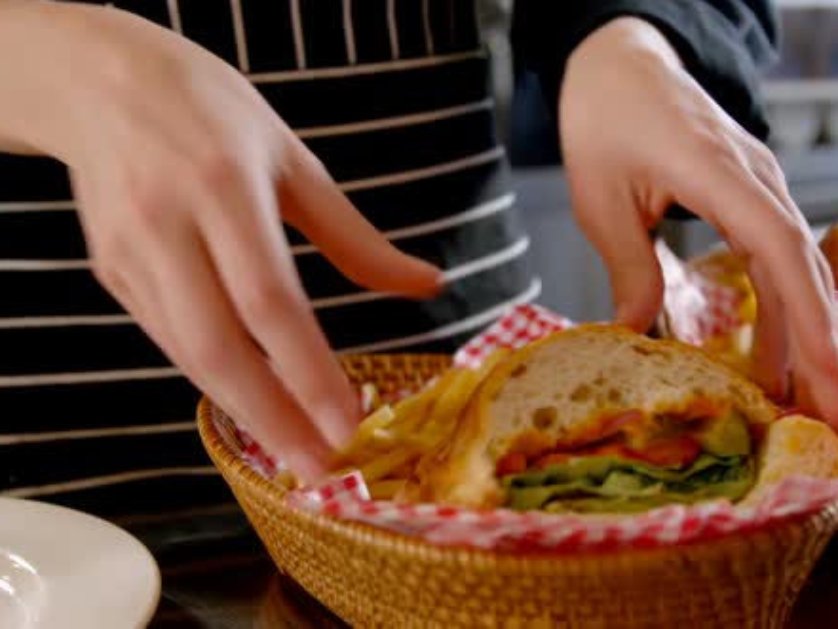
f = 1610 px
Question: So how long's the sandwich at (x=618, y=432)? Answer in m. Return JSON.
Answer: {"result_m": 0.174}

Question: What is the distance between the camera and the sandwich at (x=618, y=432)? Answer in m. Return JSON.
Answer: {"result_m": 0.690}

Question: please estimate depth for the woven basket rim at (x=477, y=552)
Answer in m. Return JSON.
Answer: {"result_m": 0.585}

